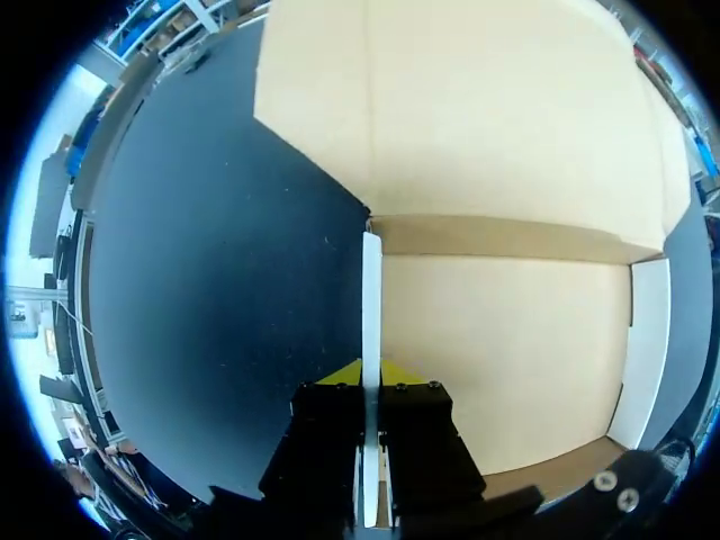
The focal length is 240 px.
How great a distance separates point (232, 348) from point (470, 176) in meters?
0.173

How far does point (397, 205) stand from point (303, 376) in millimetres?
105

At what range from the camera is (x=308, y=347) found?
0.121m

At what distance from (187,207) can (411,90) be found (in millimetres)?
188

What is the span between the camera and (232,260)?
13.2 centimetres

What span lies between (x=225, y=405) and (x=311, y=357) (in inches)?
3.35

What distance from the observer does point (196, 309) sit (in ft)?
0.440

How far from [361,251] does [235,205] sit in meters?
0.094

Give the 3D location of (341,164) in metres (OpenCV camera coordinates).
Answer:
(-0.017, -0.065, 0.124)

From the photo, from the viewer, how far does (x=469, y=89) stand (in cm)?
11.2

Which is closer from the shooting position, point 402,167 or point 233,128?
point 402,167

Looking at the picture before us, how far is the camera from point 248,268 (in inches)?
5.11

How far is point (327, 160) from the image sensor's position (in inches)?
4.93

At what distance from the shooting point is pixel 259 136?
137 mm

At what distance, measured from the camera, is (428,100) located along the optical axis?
0.377 ft

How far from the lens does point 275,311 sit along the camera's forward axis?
125mm

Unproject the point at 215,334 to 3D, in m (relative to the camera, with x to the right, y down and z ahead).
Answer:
(-0.103, 0.037, 0.130)

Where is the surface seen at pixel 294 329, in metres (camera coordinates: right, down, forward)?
(-0.042, 0.028, 0.123)

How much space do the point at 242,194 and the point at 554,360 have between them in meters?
0.225
